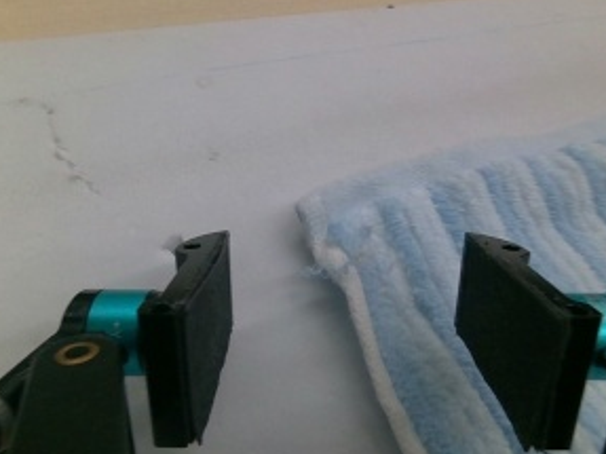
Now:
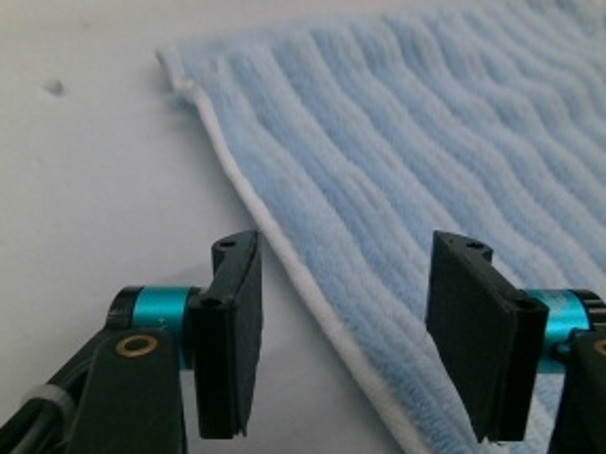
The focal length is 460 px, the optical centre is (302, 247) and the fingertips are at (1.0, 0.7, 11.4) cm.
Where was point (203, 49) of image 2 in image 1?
[350, 198]
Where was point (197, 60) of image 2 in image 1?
[343, 213]
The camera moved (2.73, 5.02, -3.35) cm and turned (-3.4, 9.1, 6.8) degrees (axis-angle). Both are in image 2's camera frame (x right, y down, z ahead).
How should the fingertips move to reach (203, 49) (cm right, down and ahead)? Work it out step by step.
Match in image 1: (350, 198)
Lens distortion: small
With the camera's turn undone = (350, 198) rotated by (3.4, -9.1, -6.8) degrees = (269, 169)
Shift in y = 169 - 49 = 120 px
Pixels from centre = 169 - 247 = -78 px
Depth = (focal length × move down - pixels from centre × move ahead) / shift = (460 × 5.02 - (-78) × (-3.35)) / 120 = (2309.2 - 261.3) / 120 = 2047.9 / 120 = 17.1 cm
Right of the camera = (x - centre x) × depth / focal length = (203 - 302) × 17.1 / 460 = -3.7 cm
Down from the camera = (y - centre y) × depth / focal length = (49 - 247) × 17.1 / 460 = -7.4 cm
Offset = (right, down, depth) - fingertips = (-3.7, -7.4, 17.1) - (1.0, 0.7, 11.4) = (-4.7, -8.1, 5.7) cm
Is that point where the fingertips would close? no
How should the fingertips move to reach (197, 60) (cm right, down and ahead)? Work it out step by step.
Match in image 1: (343, 213)
Lens distortion: small
With the camera's turn undone = (343, 213) rotated by (3.4, -9.1, -6.8) degrees = (264, 185)
Shift in y = 185 - 60 = 125 px
Pixels from centre = 185 - 247 = -62 px
Depth = (focal length × move down - pixels from centre × move ahead) / shift = (460 × 5.02 - (-62) × (-3.35)) / 125 = (2309.2 - 207.7) / 125 = 2101.5 / 125 = 16.8 cm
Right of the camera = (x - centre x) × depth / focal length = (197 - 302) × 16.8 / 460 = -3.8 cm
Down from the camera = (y - centre y) × depth / focal length = (60 - 247) × 16.8 / 460 = -6.8 cm
Offset = (right, down, depth) - fingertips = (-3.8, -6.8, 16.8) - (1.0, 0.7, 11.4) = (-4.8, -7.5, 5.4) cm
Is that point where the fingertips would close? no
